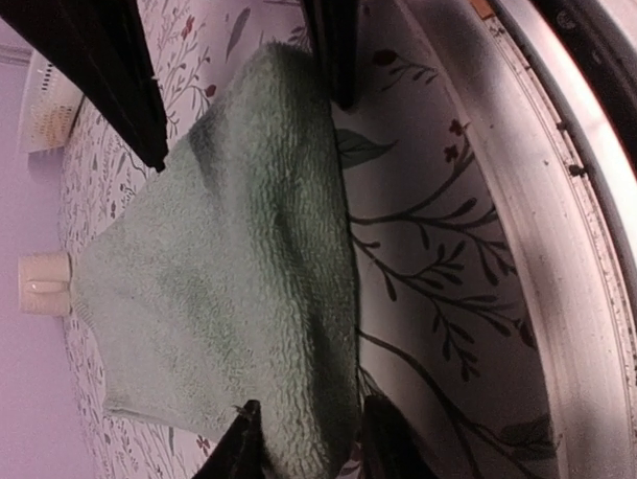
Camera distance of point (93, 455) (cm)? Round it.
43
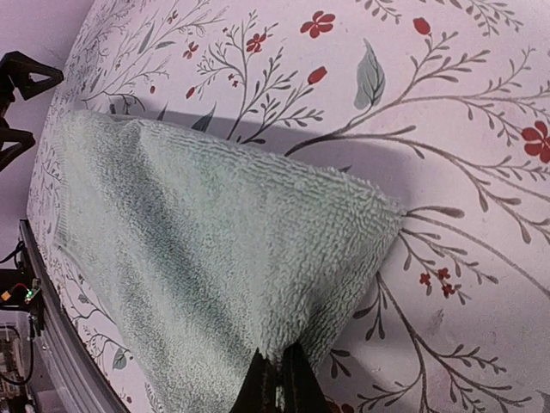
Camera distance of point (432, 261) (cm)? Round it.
8
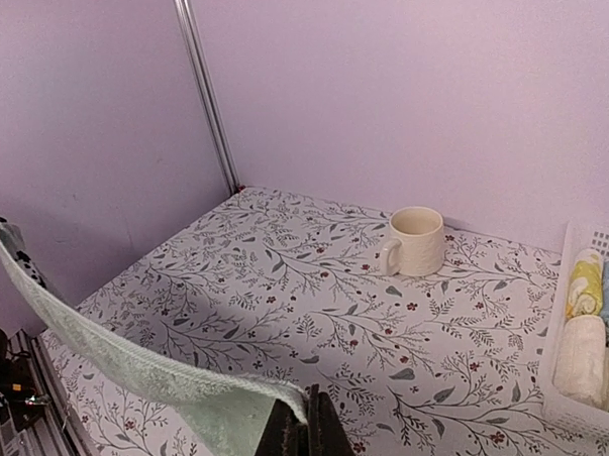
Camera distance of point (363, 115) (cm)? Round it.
65
